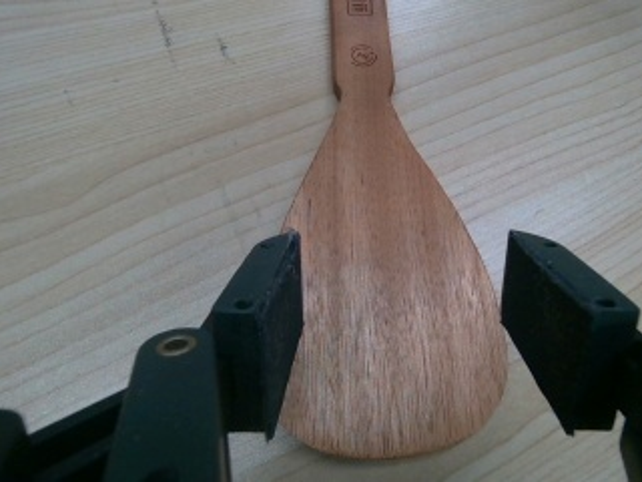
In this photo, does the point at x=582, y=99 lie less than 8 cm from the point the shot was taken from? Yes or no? No
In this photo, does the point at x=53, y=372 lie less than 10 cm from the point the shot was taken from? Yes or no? No
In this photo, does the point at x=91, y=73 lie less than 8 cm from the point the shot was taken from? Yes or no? No
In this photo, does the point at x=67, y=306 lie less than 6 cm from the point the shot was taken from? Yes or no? No
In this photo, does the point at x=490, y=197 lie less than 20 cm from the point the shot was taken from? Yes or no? Yes
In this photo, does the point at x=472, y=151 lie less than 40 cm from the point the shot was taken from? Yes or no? Yes
